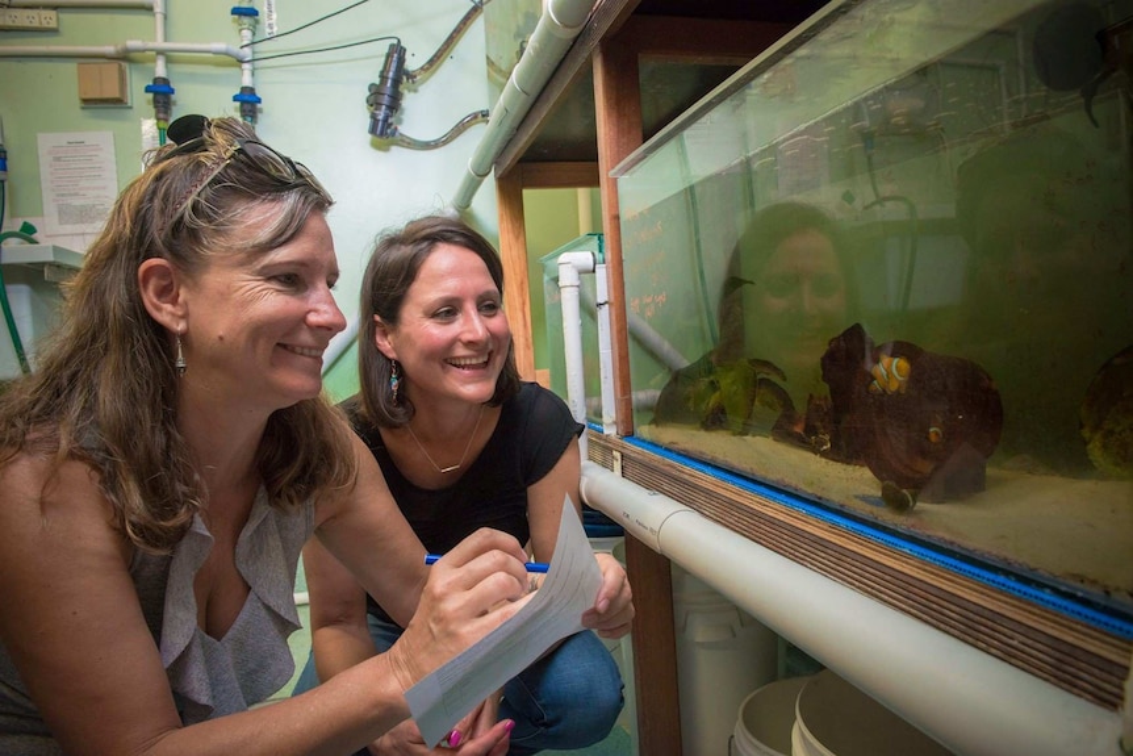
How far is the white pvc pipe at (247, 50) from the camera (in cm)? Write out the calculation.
Opposite edges: (247, 18), (246, 86)
Physical size ≈ 25.7 cm
Size in pixels = √((247 - 246)² + (86 - 18)²) = 68 px
Focal length ≈ 670 px
Distance = focal length × physical size / size in pixels = 670 × 25.7 / 68 = 253.2 cm
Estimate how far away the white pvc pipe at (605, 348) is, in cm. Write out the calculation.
Opposite edges: (599, 261), (609, 434)
Physical size ≈ 36.4 cm
Size in pixels = √((609 - 599)² + (434 - 261)²) = 173 px
Distance = focal length × physical size / size in pixels = 670 × 36.4 / 173 = 141.0 cm
